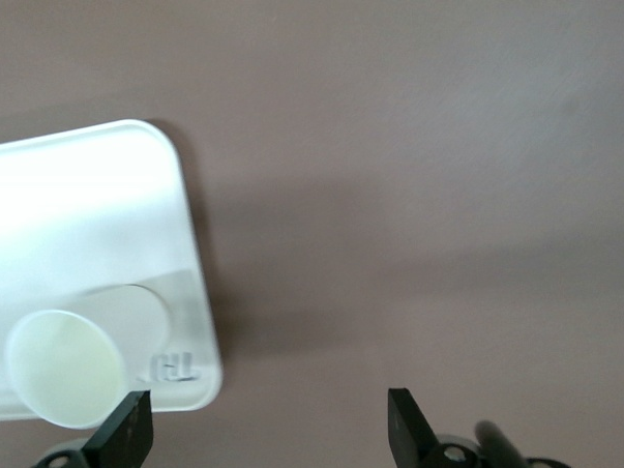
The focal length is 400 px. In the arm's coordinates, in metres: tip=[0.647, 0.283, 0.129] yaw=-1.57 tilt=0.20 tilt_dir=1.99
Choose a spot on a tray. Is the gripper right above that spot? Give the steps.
Tray: pixel (76, 207)
Where the gripper would land: (311, 298)
Offset right in the image ≈ -0.175 m
Offset up in the image ≈ 0.065 m
Image right, in the arm's axes = (cos(yaw), sin(yaw)) = (cos(-1.57), sin(-1.57)) = (0.001, -1.000)
Image up, in the arm's axes = (-sin(yaw), cos(yaw)) = (1.000, 0.001)
Move = offset right × image right + offset up × image up = -0.175 × (0.001, -1.000) + 0.065 × (1.000, 0.001) = (0.065, 0.175) m
New position = tip + move = (0.647, 0.283) + (0.065, 0.175) = (0.712, 0.458) m
Distance to move = √(0.065² + 0.175²) = 0.187 m
Lined up (within 0.02 m)? 0.187 ≥ 0.02, so no
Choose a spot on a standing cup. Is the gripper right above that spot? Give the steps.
Standing cup: pixel (66, 363)
Where the gripper would land: (311, 298)
Offset right in the image ≈ -0.140 m
Offset up in the image ≈ -0.024 m
Image right, in the arm's axes = (cos(yaw), sin(yaw)) = (cos(-1.57), sin(-1.57)) = (0.001, -1.000)
Image up, in the arm's axes = (-sin(yaw), cos(yaw)) = (1.000, 0.001)
Move = offset right × image right + offset up × image up = -0.140 × (0.001, -1.000) + (-0.024) × (1.000, 0.001) = (-0.024, 0.140) m
New position = tip + move = (0.647, 0.283) + (-0.024, 0.140) = (0.623, 0.423) m
Distance to move = √((-0.024)² + 0.140²) = 0.142 m
Lined up (within 0.02 m)? 0.142 ≥ 0.02, so no
